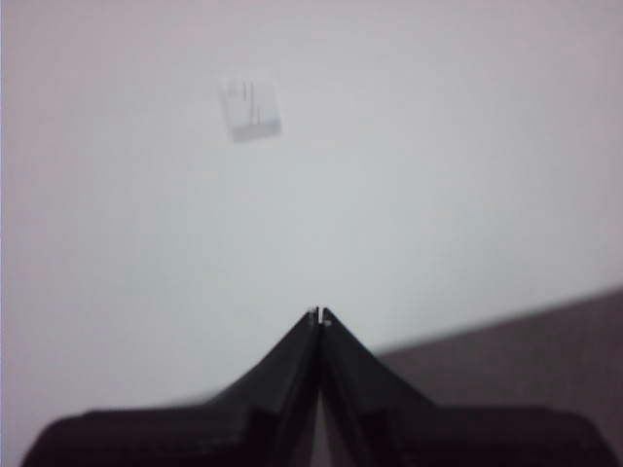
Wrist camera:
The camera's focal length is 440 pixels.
- Tell me if the socket would slide into a 200 mm opening without touching the sides.
- yes
- Along the viewing direction, how far away is the socket in mm?
- 750 mm
